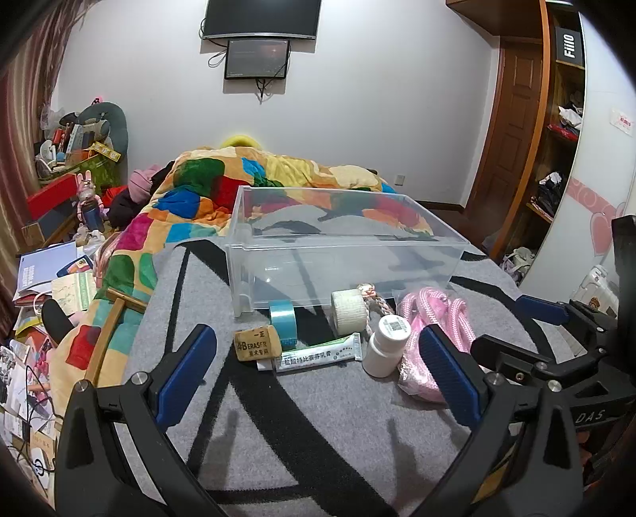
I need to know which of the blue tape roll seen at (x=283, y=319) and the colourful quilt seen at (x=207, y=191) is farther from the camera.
colourful quilt
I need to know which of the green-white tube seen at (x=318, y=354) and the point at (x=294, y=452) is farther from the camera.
green-white tube seen at (x=318, y=354)
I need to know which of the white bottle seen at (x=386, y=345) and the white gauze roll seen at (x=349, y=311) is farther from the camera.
white gauze roll
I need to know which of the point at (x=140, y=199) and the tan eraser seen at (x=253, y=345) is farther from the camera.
point at (x=140, y=199)
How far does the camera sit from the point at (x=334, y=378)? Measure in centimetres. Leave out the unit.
17
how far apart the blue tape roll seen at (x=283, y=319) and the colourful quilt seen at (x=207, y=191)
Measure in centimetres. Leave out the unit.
60
